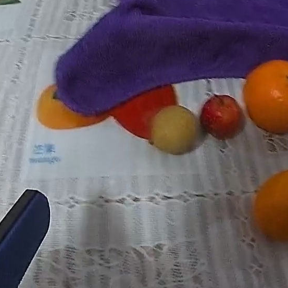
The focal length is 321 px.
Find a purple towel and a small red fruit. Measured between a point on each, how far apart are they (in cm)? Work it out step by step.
Purple towel: pixel (259, 14), depth ~ 25.5 cm
Small red fruit: pixel (221, 117), depth ~ 16.7 cm
Offset in the image plane ~ 9.4 cm
Depth offset = 25.5 - 16.7 = 8.8 cm
Straight-line distance = sqrt(offset in the image plane**2 + depth offset**2) = sqrt(9.4**2 + 8.8**2) = 12.9 cm
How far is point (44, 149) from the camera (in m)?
0.158
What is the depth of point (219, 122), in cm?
16.7
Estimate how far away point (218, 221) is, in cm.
14.5
